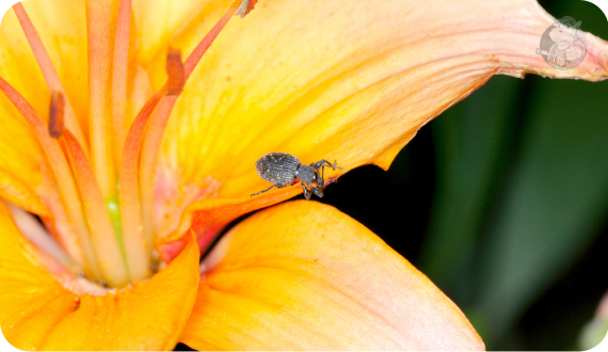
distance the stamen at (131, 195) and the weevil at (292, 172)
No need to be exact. roughly 2 cm
